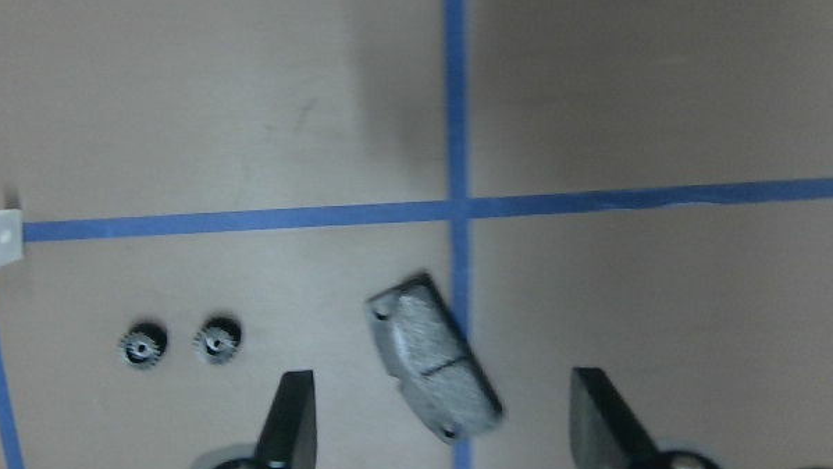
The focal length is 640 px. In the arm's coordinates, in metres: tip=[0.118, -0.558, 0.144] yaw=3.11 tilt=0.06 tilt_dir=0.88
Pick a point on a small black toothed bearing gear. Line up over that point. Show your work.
Small black toothed bearing gear: at (142, 345)
Spot straight below the gripper: (430, 237)
Error right in the image ~ -0.145 m
Error up in the image ~ -0.054 m
Image right, in the arm's axes = (cos(yaw), sin(yaw)) = (cos(3.11), sin(3.11)) = (-1.000, 0.032)
Image up, in the arm's axes = (-sin(yaw), cos(yaw)) = (-0.032, -1.000)
Move = error right * image right + error up * image up = -0.145 * (-1.000, 0.032) + (-0.054) * (-0.032, -1.000) = (0.147, 0.049) m
Goal = tip + move = (0.118, -0.558) + (0.147, 0.049) = (0.265, -0.509) m
Distance to move = sqrt(0.147**2 + 0.049**2) = 0.155 m
Lined up before moving (within 0.02 m)? 0.155 >= 0.02, so no
